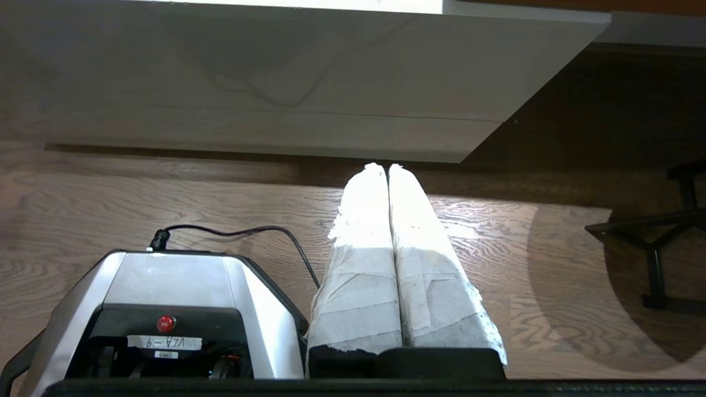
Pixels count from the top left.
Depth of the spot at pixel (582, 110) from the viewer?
0.945 m
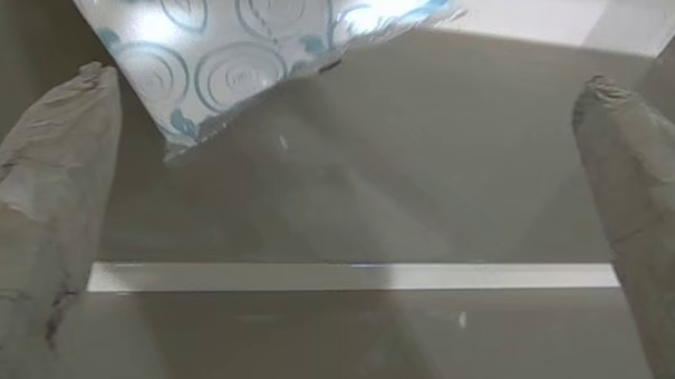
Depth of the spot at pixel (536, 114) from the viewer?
0.346 m
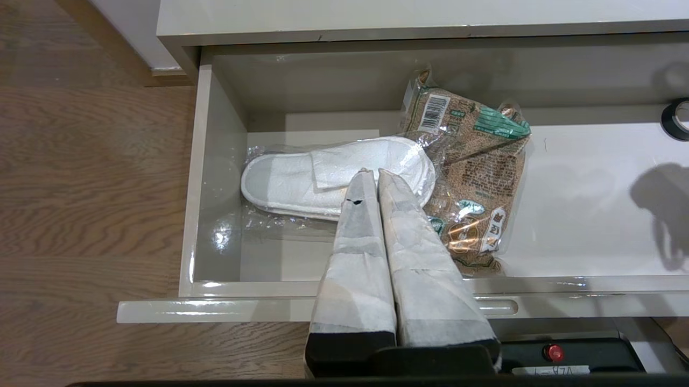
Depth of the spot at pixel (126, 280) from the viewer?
0.921 m
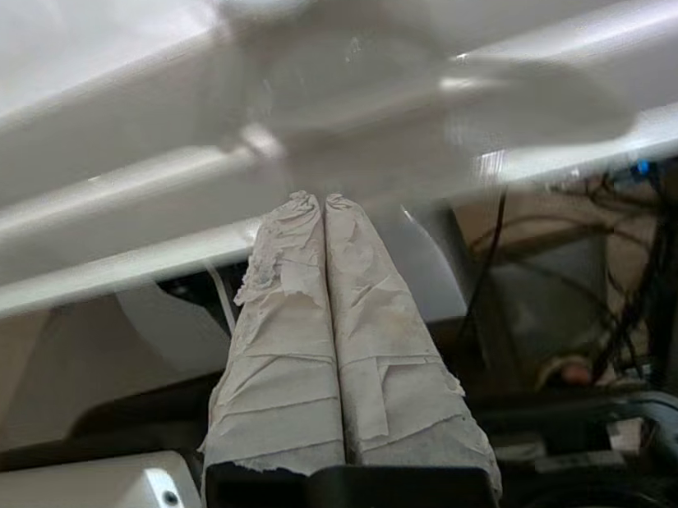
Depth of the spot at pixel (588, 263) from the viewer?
1.110 m
